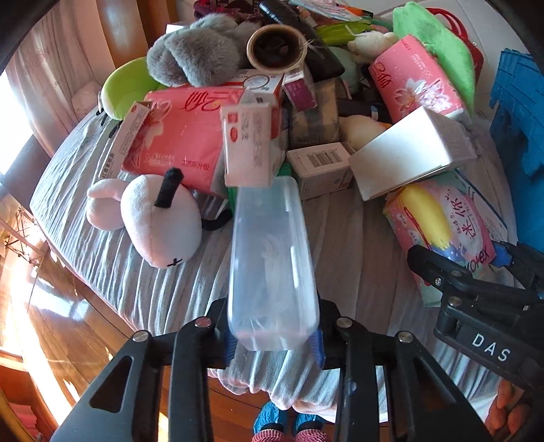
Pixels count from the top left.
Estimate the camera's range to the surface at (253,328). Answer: 7.3 cm.
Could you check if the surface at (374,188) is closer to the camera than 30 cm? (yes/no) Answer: Yes.
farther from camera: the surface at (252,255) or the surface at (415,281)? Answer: The surface at (415,281).
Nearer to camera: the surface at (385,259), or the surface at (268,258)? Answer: The surface at (268,258).
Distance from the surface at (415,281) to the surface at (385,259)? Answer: 3.4 cm.
